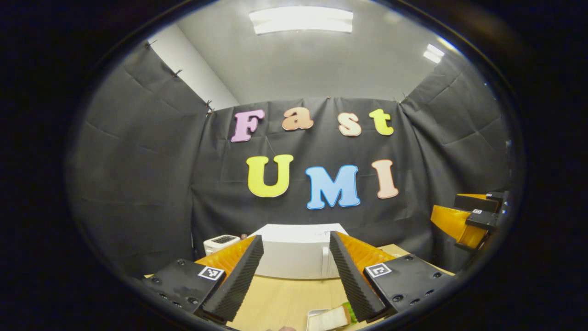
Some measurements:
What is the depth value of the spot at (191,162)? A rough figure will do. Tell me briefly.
Roughly 104 centimeters from the viewpoint.
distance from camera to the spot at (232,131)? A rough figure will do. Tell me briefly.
It's about 121 centimeters away.
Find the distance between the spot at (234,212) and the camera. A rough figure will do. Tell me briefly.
Close to 94 centimeters.
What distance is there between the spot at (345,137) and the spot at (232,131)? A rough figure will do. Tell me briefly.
Best guess: 97 centimeters.
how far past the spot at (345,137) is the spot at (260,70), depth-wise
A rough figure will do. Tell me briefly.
92 centimeters, approximately.
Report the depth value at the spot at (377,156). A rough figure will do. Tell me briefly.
98 centimeters, roughly.
